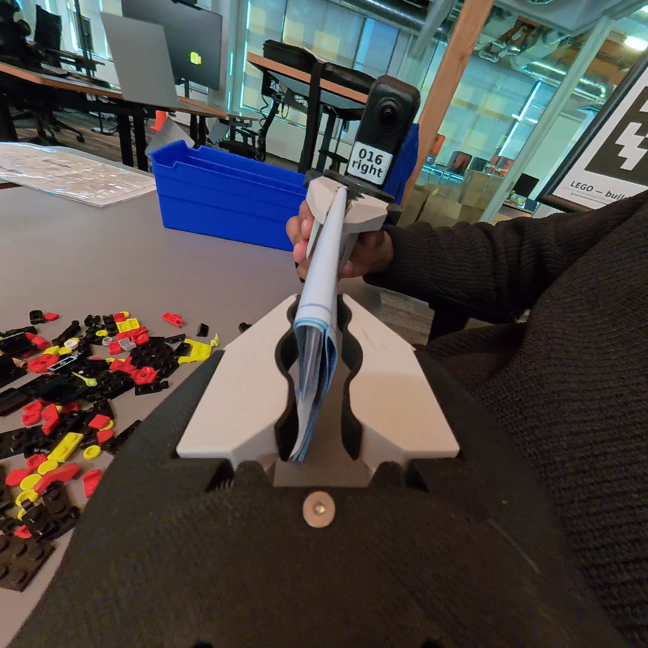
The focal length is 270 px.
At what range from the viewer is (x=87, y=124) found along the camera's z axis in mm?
3837

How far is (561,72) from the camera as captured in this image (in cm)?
380.1

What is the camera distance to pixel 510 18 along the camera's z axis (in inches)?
142.49

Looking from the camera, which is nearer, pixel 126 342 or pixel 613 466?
pixel 613 466

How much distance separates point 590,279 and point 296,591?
0.981 feet

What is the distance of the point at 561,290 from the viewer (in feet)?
0.77

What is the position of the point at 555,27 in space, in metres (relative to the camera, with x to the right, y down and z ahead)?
(2.476, -3.181, 2.914)

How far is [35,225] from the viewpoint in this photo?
0.34 m

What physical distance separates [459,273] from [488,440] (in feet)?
1.14

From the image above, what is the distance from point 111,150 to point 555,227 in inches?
177.73

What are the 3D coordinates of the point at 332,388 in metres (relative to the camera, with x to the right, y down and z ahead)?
(0.008, 0.062, 0.263)

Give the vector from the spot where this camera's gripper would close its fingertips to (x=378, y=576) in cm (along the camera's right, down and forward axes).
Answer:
(0.8, 5.4, -11.0)

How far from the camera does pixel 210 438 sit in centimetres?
6.6

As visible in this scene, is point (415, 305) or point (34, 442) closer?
point (34, 442)

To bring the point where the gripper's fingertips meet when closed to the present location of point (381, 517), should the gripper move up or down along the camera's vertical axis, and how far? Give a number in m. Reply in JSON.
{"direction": "down", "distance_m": 0.049}

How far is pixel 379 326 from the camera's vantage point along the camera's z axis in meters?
0.11

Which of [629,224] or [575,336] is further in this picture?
[629,224]

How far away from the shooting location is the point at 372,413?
7.3 cm

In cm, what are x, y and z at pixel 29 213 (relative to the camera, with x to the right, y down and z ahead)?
(-39.0, -14.6, 36.0)

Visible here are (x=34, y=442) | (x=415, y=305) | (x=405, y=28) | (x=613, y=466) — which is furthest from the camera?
(x=405, y=28)

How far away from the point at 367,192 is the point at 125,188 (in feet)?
1.71

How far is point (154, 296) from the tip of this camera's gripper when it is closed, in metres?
0.24

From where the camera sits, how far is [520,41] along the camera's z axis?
4074 mm

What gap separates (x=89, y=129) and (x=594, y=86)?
6.88 metres

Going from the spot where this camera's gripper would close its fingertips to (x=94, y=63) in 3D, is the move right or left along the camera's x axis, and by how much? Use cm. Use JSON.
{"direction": "left", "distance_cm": 269.6}

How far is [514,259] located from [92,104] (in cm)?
276.9

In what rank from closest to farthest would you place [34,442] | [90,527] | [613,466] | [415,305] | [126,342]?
[90,527] → [613,466] → [34,442] → [126,342] → [415,305]
